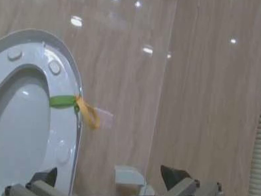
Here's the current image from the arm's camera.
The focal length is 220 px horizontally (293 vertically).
The distance between the lens and the lid @ <3, 130> is 59.6 cm.
The distance between the lens and the spot at <186, 99> is 69.1 cm.
The distance between the lens and the spot at <96, 52> is 95.2 cm.
The distance between the lens and the spot at <21, 76> is 64.1 cm.
The distance between the lens and the spot at <22, 118> is 62.1 cm.
